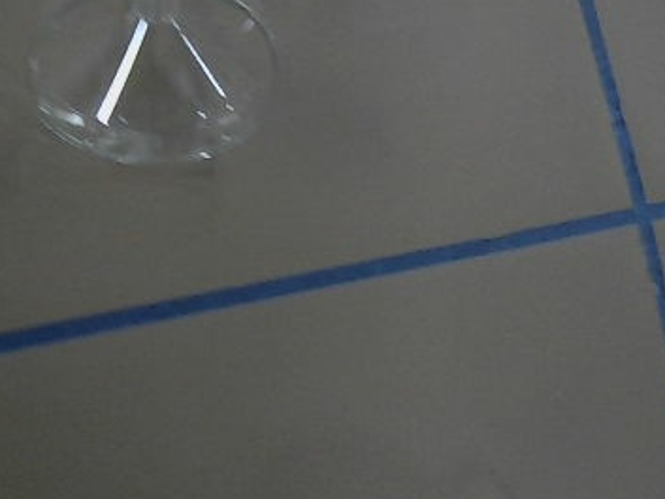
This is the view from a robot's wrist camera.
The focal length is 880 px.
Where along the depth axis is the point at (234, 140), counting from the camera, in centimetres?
37.5
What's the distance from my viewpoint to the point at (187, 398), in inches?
14.5
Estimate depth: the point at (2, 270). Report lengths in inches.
13.9
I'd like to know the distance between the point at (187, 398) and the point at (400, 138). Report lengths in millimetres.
146
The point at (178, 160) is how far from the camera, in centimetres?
36.9
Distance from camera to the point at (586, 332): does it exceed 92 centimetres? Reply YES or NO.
NO.
